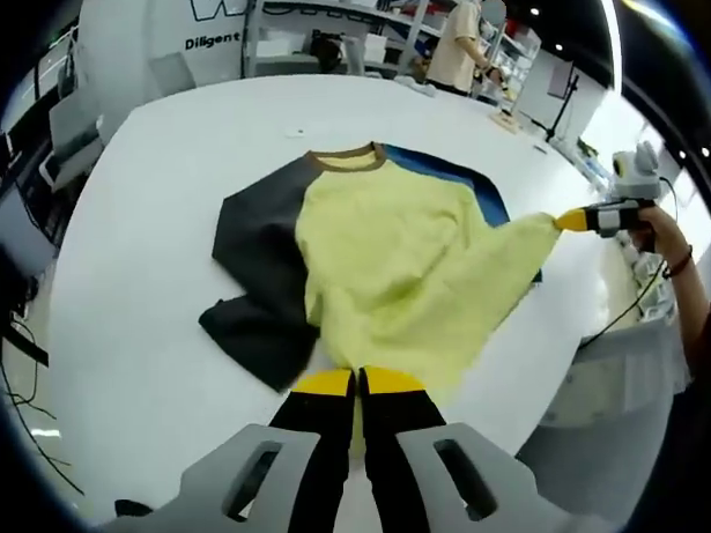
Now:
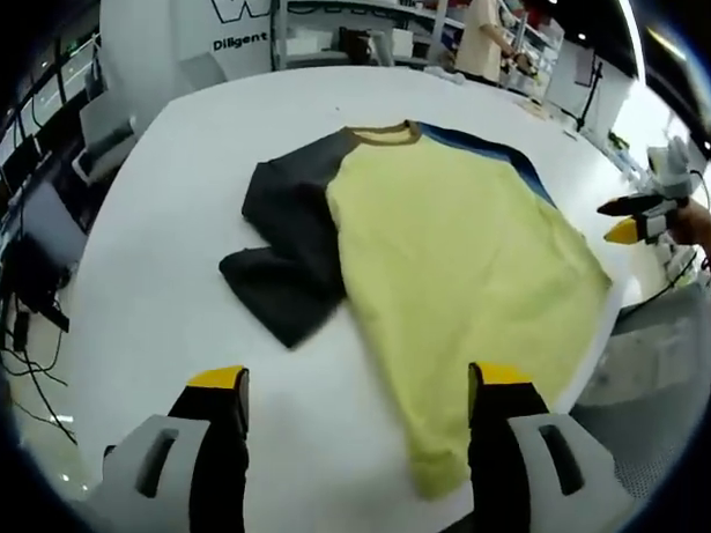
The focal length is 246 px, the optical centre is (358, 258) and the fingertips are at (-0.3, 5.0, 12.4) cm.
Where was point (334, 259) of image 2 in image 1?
[303, 302]
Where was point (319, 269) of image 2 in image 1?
[292, 316]
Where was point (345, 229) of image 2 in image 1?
[312, 267]
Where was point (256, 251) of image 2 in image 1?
[231, 302]
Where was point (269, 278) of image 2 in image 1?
[249, 329]
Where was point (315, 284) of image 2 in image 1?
[292, 334]
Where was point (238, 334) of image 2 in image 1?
[227, 386]
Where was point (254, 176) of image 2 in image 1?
[222, 213]
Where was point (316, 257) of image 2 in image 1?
[288, 302]
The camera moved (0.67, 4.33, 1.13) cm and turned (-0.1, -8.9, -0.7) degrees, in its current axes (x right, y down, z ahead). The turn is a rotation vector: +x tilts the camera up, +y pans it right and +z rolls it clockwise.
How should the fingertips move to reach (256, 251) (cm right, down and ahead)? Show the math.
Match in image 1: (231, 302)
Lens distortion: too large to triangulate
Estimated depth ≈ 19.4 cm
Right of the camera ≈ -8.6 cm
Down from the camera ≈ -0.6 cm
Offset = (right, down, depth) - fingertips = (-8.6, -0.6, 19.4) - (-0.3, 5.0, 12.4) = (-8.3, -5.6, 7.0) cm
Would the fingertips close on that exact spot? no
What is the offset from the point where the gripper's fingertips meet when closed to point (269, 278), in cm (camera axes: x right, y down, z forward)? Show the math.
Match in image 1: (249, 329)
Lens distortion: too large to triangulate
Estimated depth ≈ 18.2 cm
Right of the camera ≈ -6.9 cm
Down from the camera ≈ 1.5 cm
Offset = (right, down, depth) - fingertips = (-6.9, 1.5, 18.2) - (-0.3, 5.0, 12.4) = (-6.6, -3.5, 5.8) cm
Would the fingertips close on that exact spot? no
